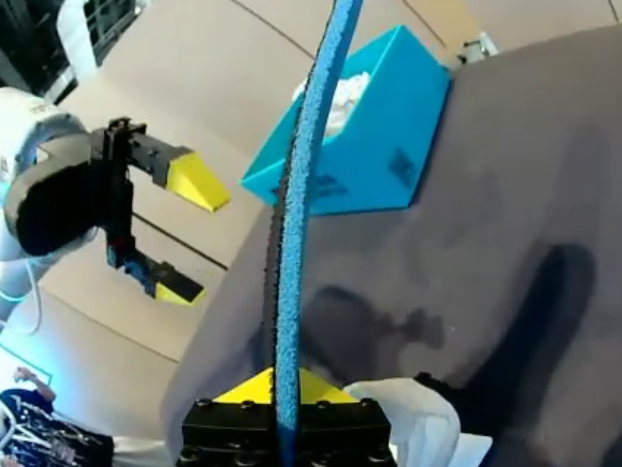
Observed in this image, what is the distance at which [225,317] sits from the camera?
2.274ft

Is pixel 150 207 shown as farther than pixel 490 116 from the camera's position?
Yes

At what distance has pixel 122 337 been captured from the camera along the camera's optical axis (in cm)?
160.0

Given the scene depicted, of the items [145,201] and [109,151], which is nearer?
[109,151]

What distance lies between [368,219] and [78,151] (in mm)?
390

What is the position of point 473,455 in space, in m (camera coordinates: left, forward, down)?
(-0.123, 0.158, 0.157)

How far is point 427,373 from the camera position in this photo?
25.0cm

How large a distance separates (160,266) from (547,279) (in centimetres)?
33.0

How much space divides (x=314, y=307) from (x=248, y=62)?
1.72 m

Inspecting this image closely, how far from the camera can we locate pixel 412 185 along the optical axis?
40.5 centimetres

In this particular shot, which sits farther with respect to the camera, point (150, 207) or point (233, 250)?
point (233, 250)

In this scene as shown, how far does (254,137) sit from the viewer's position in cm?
181.6

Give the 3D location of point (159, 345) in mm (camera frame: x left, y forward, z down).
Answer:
(954, 1686, 701)

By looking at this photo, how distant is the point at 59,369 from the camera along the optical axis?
129.2 centimetres

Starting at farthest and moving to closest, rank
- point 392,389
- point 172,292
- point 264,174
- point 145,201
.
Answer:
point 145,201 → point 264,174 → point 172,292 → point 392,389

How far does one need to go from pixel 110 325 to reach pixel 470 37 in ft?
10.65

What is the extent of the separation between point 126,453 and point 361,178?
163.5 cm

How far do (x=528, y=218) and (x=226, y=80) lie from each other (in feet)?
5.95

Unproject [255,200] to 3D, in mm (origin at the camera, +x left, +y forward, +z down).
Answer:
(325, 1816, -199)

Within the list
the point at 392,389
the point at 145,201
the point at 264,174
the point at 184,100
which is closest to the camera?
the point at 392,389

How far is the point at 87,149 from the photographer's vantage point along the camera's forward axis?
19.4 centimetres

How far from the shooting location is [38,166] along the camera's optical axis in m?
0.15

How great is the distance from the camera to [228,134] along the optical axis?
175.6cm
